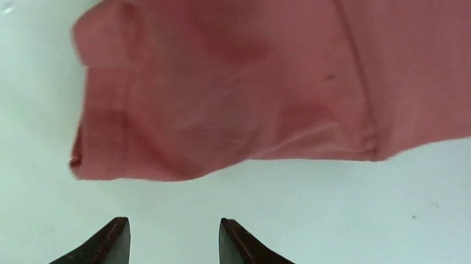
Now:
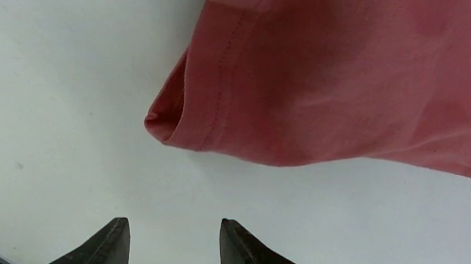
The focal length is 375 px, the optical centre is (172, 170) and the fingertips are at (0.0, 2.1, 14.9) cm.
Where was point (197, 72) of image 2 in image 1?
[92, 119]
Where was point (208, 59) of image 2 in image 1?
[99, 108]
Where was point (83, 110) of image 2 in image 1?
[24, 164]
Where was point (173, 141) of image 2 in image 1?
[84, 175]
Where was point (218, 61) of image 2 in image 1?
[107, 108]
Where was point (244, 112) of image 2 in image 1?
[138, 142]
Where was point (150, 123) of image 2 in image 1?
[73, 165]
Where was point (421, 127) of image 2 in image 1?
[281, 129]
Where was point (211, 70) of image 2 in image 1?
[103, 116]
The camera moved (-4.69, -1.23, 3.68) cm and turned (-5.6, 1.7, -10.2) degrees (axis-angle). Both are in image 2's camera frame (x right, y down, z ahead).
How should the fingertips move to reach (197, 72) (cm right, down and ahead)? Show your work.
Same point in image 1: (92, 119)
Lens distortion: small
Without the rotation = (92, 119) rotated by (5.6, -1.7, 10.2) degrees = (93, 66)
Disparity in x = 93 - 197 = -104 px
Pixels from centre = 93 - 172 = -79 px
Depth = (focal length * move right - pixels from centre * move ahead) / disparity = (375 * (-4.69) - (-79) * 3.68) / (-104) = (-1758.75 - (-290.72)) / (-104) = -1468.03 / (-104) = 14.1 cm
Right of the camera = (x - centre x) * depth / focal length = (197 - 172) * 14.1 / 375 = 0.9 cm
Down from the camera = (y - centre y) * depth / focal length = (72 - 170) * 14.1 / 375 = -3.7 cm
From the fingertips = (right, down, depth) - fingertips = (0.9, -3.7, 14.1) - (0.0, 2.1, 14.9) = (0.9, -5.8, -0.8) cm
Would closing now pinch that exact spot? no
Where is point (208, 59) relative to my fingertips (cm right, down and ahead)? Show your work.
Same point in image 1: (99, 108)
Lens distortion: small
Without the rotation = (99, 108) rotated by (5.6, -1.7, 10.2) degrees = (101, 56)
Disparity in x = 101 - 208 = -107 px
Pixels from centre = 101 - 172 = -71 px
Depth = (focal length * move right - pixels from centre * move ahead) / disparity = (375 * (-4.69) - (-71) * 3.68) / (-107) = (-1758.75 - (-261.28)) / (-107) = -1497.47 / (-107) = 14.0 cm
Right of the camera = (x - centre x) * depth / focal length = (208 - 172) * 14.0 / 375 = 1.3 cm
Down from the camera = (y - centre y) * depth / focal length = (59 - 170) * 14.0 / 375 = -4.1 cm
From the fingertips = (right, down, depth) - fingertips = (1.3, -4.1, 14.0) - (0.0, 2.1, 14.9) = (1.3, -6.2, -0.9) cm
Would closing now pinch that exact spot? no
